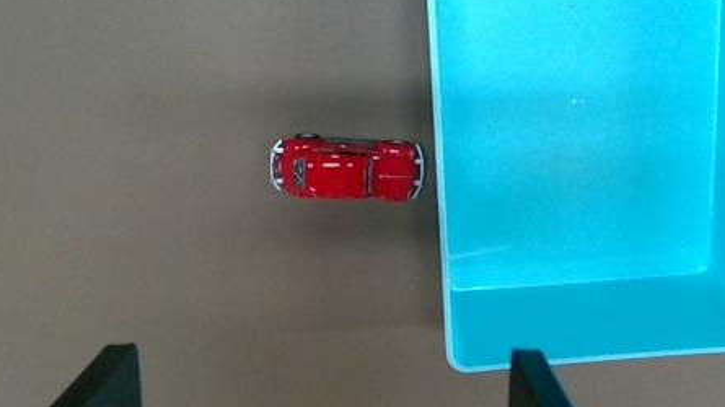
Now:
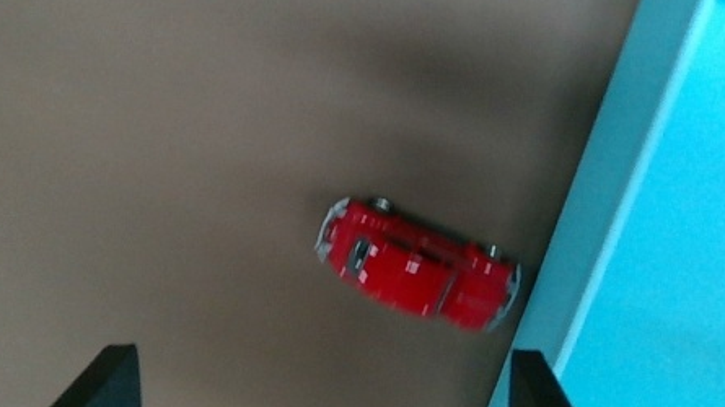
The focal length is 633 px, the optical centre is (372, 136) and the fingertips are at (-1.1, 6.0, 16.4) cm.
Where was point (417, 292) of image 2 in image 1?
[349, 182]
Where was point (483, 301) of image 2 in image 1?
[400, 176]
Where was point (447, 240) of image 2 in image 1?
[360, 143]
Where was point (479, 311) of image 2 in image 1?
[400, 185]
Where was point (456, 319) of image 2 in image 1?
[386, 197]
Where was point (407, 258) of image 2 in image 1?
[331, 158]
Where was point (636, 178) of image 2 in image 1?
[432, 54]
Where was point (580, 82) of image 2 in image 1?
[408, 0]
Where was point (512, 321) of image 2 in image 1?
[432, 191]
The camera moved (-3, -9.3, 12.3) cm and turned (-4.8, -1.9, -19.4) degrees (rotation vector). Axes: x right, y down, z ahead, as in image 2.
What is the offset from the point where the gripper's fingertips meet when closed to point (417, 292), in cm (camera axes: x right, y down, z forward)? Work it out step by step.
Match in image 1: (349, 182)
Lens distortion: small
With the camera's turn undone = (349, 182) rotated by (4.8, 1.9, 19.4) degrees = (365, 123)
Parallax in y = 123 - 292 = -169 px
Pixels from centre = 123 - 136 = -13 px
Depth = (focal length × move down - pixels from centre × move ahead) / parallax = (633 × (-9.3) - (-13) × 12.3) / (-169) = (-5886.9 - (-159.9)) / (-169) = -5727 / (-169) = 33.9 cm
Right of the camera = (x - centre x) × depth / focal length = (417 - 372) × 33.9 / 633 = 2.4 cm
Down from the camera = (y - centre y) × depth / focal length = (292 - 136) × 33.9 / 633 = 8.4 cm
From the fingertips = (right, down, depth) - fingertips = (2.4, 8.4, 33.9) - (-1.1, 6.0, 16.4) = (3.5, 2.4, 17.5) cm
If I closed now, would that point be between the fingertips? no
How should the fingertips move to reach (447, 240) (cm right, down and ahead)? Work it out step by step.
Match in image 1: (360, 143)
Lens distortion: small
With the camera's turn undone = (360, 143) rotated by (4.8, 1.9, 19.4) degrees = (388, 90)
Parallax in y = 90 - 240 = -150 px
Pixels from centre = 90 - 136 = -46 px
Depth = (focal length × move down - pixels from centre × move ahead) / parallax = (633 × (-9.3) - (-46) × 12.3) / (-150) = (-5886.9 - (-565.8)) / (-150) = -5321.1 / (-150) = 35.5 cm
Right of the camera = (x - centre x) × depth / focal length = (447 - 372) × 35.5 / 633 = 4.2 cm
Down from the camera = (y - centre y) × depth / focal length = (240 - 136) × 35.5 / 633 = 5.8 cm
From the fingertips = (right, down, depth) - fingertips = (4.2, 5.8, 35.5) - (-1.1, 6.0, 16.4) = (5.3, -0.2, 19.1) cm
If I closed now, would that point be between the fingertips? no
